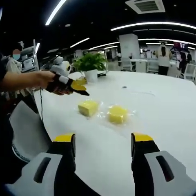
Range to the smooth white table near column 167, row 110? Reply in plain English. The distance between the lens and the smooth white table near column 167, row 110 is 0.312 m.
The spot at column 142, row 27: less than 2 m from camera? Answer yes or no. No.
